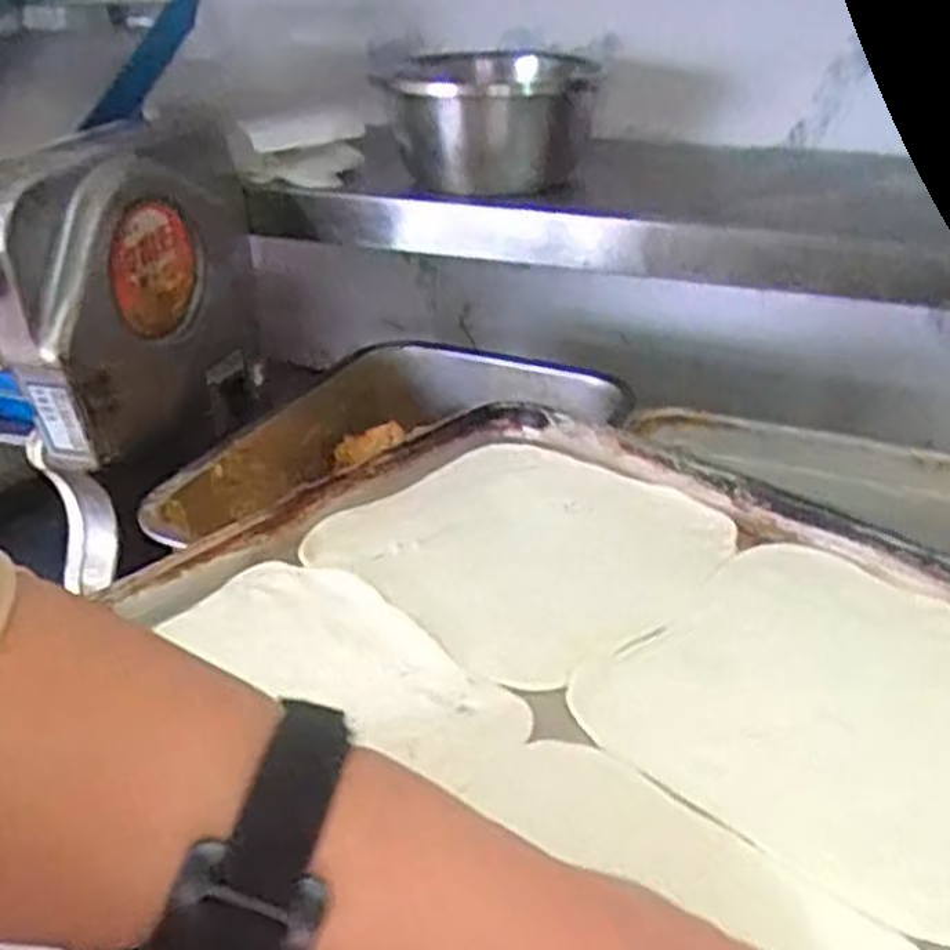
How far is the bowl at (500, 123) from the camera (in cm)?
85.7
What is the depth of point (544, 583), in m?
0.559
